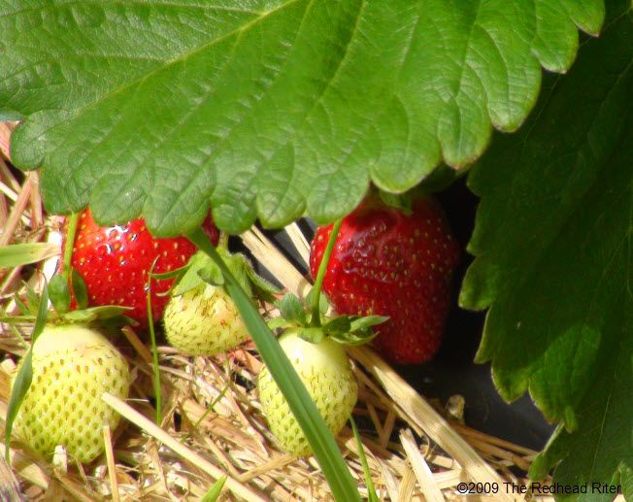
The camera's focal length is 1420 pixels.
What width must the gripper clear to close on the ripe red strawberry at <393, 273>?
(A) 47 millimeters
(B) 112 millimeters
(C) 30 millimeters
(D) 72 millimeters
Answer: C
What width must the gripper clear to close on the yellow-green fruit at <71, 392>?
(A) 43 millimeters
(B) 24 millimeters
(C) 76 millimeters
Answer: B
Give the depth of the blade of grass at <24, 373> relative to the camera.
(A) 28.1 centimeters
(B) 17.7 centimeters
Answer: A
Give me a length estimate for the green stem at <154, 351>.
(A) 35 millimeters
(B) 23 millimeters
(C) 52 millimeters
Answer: A
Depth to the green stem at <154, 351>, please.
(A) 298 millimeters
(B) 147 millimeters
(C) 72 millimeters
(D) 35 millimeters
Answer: A
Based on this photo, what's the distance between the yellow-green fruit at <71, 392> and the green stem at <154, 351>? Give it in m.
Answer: 0.022 meters
